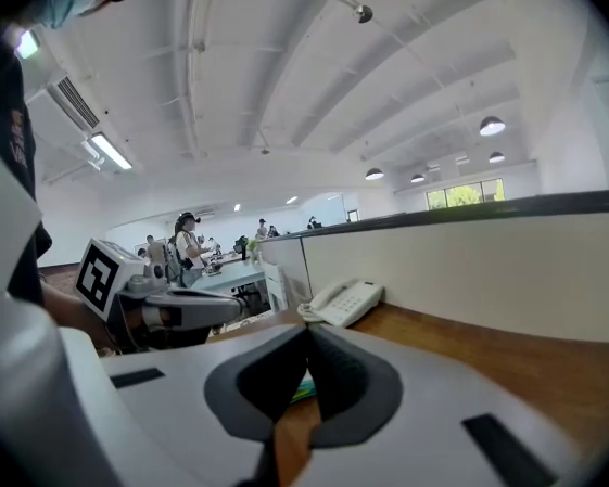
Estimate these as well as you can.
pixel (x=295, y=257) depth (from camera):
1.11m
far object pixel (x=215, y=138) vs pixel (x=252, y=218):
pixel (x=252, y=218)
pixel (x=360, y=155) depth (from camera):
5.06m
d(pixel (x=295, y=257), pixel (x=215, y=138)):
3.66m
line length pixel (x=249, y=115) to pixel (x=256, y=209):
2.56m
